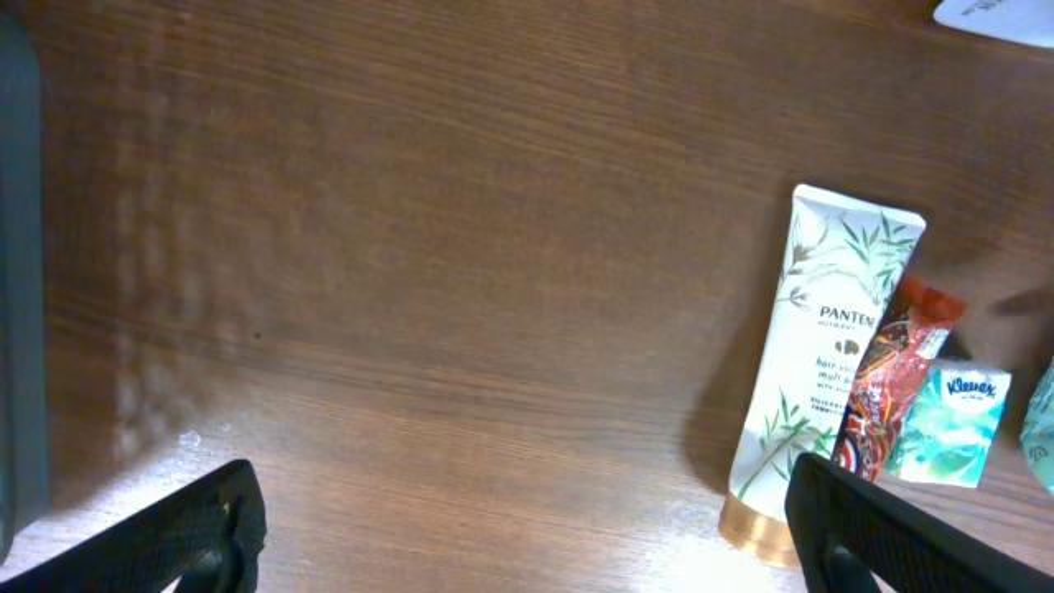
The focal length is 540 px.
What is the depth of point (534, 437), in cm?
34.2
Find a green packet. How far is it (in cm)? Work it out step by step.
Position in the image: (942, 445)
Edge pixels: (929, 482), (969, 362)
Size in the image = √((969 − 929)² + (482 − 362)²) = 126 px
Actual size ≈ 7.7 cm
Depth = focal length × actual size / size in the image = 540 × 7.7 / 126 = 33.0 cm
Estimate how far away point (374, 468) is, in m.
0.35
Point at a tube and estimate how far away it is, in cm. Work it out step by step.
Position in the image: (850, 238)
Edge pixels: (769, 560), (861, 201)
Size in the image = √((861 − 769)² + (560 − 201)²) = 371 px
Actual size ≈ 21.2 cm
Depth = focal length × actual size / size in the image = 540 × 21.2 / 371 = 30.9 cm
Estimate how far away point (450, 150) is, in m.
0.31
